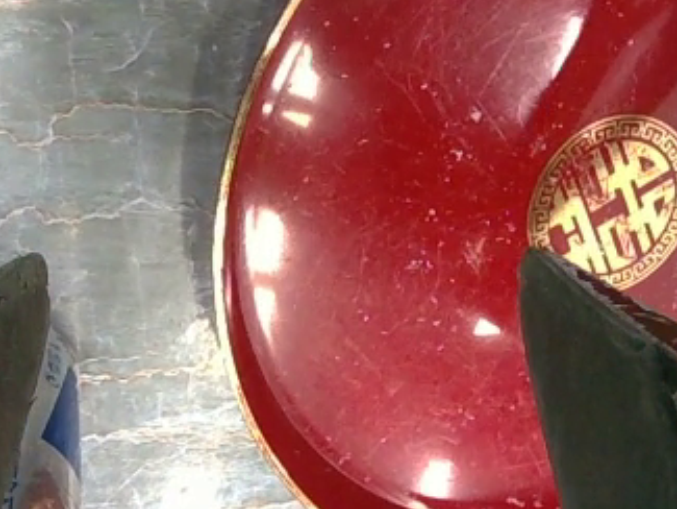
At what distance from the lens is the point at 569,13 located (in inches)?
10.56

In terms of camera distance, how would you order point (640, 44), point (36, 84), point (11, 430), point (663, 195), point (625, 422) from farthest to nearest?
point (663, 195)
point (640, 44)
point (36, 84)
point (11, 430)
point (625, 422)

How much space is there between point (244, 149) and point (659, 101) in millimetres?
152

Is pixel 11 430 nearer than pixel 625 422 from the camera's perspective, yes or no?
No

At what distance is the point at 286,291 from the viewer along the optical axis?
0.277 metres

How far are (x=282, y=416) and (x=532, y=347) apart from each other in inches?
6.37

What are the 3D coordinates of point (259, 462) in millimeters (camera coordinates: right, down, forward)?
(-30, 76, 307)

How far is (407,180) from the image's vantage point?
274 millimetres

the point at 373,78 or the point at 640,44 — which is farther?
the point at 640,44

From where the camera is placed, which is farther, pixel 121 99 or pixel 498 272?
pixel 498 272

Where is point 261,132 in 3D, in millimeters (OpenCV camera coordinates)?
(-24, -38, 251)

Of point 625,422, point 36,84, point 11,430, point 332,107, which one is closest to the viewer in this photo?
point 625,422

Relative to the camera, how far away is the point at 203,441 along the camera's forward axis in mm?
296

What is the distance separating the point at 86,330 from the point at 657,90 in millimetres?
213

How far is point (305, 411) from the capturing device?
0.299m

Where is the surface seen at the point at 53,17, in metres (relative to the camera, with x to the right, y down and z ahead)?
(-0.082, -0.068, 0.224)

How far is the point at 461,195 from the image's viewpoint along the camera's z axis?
28.3cm

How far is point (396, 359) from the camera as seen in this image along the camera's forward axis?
11.88 inches

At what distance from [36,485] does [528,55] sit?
0.641 feet

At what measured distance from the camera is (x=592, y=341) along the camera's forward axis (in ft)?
0.383

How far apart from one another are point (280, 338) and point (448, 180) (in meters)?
0.079

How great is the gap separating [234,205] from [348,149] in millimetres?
42

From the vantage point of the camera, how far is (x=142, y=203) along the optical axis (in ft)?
0.835
